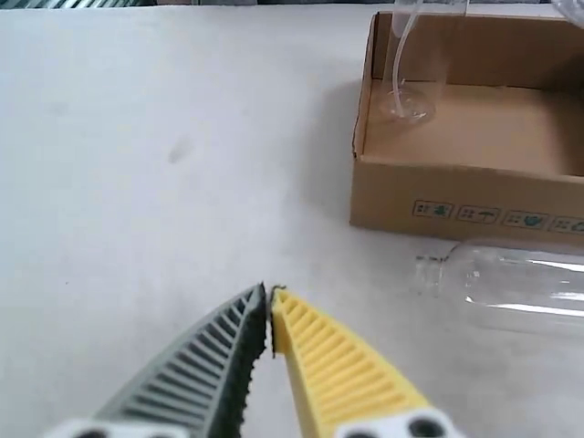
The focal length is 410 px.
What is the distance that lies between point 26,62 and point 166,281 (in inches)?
12.41

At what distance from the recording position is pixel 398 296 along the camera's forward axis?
0.229 metres

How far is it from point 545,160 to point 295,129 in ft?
0.582

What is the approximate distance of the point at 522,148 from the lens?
0.290m

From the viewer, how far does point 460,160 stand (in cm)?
28.7

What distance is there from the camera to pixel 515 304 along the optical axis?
219 millimetres

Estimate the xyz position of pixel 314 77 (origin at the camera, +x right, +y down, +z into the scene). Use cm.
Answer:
(1.8, -12.5, 36.2)

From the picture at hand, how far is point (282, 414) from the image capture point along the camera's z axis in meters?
0.202

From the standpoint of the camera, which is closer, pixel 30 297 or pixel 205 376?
pixel 205 376

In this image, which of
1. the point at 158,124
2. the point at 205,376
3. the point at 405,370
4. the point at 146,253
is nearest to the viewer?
the point at 205,376

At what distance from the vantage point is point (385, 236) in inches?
10.01

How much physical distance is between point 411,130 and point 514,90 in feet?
0.312

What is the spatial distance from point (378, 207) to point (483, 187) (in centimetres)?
5.6

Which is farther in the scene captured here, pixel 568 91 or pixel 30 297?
pixel 568 91

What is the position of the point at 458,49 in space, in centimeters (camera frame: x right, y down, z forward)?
(12.2, -12.6, 30.7)

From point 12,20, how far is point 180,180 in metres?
0.358

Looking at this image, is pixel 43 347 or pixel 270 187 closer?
pixel 43 347

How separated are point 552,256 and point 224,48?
328mm

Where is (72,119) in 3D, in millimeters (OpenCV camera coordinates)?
(-186, -85, 349)

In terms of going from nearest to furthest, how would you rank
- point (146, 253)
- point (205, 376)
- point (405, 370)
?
point (205, 376) → point (405, 370) → point (146, 253)

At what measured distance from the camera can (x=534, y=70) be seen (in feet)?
1.022

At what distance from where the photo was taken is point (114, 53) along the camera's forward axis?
40.9 cm

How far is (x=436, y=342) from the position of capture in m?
0.211
